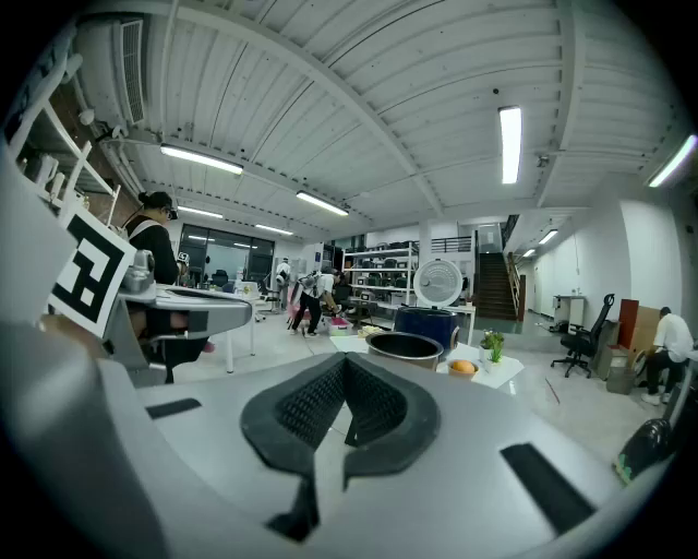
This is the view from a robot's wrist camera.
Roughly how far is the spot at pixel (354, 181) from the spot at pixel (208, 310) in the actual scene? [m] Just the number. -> 3.14
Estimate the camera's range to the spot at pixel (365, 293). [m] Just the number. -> 4.09
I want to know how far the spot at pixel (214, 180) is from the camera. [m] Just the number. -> 2.55
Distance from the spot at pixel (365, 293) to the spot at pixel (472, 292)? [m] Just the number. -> 3.26
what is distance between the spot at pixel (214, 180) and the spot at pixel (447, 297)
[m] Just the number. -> 4.22
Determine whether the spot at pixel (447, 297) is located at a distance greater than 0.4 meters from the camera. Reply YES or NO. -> YES.
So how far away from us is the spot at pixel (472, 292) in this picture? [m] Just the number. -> 4.20
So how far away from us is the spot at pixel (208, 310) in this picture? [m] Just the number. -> 0.11
